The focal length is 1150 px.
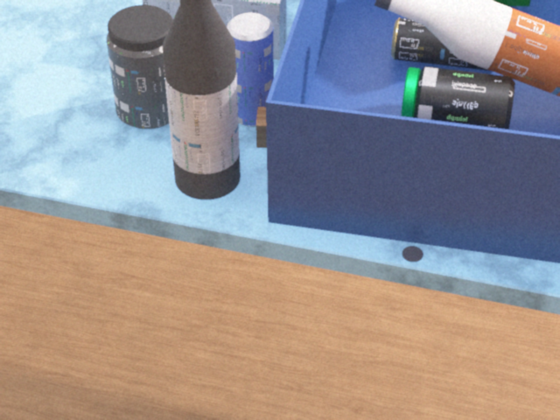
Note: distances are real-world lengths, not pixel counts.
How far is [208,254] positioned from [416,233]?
1.348 metres

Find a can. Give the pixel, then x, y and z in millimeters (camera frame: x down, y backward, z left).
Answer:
(252, 63), at (-168, -1318, 32)

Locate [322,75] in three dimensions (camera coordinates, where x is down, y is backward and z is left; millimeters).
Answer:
(-170, -1456, -54)

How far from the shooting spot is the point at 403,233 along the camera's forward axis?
1240mm

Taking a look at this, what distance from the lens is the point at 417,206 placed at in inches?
47.62

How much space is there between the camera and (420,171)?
3.853 feet

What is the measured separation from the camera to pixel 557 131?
1.375 meters

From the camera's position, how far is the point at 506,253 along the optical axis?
1.230 m

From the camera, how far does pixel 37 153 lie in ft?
4.451

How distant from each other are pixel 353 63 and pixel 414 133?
0.353 m

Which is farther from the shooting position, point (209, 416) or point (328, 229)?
point (209, 416)

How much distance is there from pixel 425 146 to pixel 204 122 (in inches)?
9.38

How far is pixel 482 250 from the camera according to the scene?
1.235m

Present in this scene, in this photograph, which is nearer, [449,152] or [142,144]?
[449,152]

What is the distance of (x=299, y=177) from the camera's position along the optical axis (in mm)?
1214

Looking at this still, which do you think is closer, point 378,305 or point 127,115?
point 127,115

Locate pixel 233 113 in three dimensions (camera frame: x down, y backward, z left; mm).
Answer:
(-104, -1236, 50)

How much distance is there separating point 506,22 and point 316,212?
0.318m
